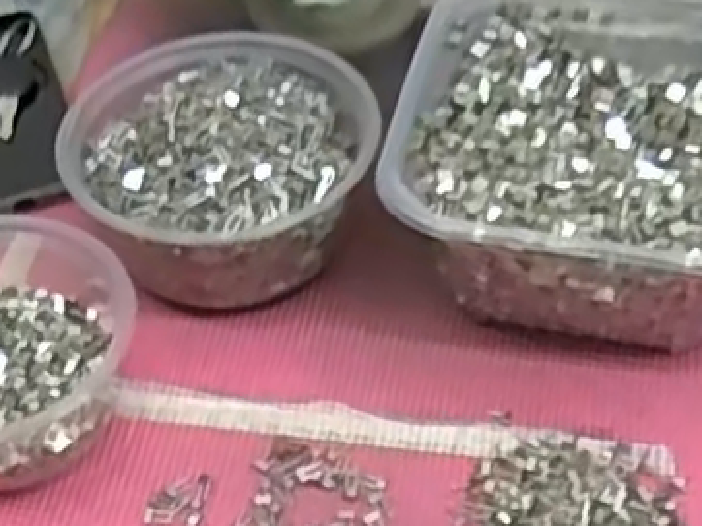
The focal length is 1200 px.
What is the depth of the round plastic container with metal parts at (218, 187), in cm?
54.1
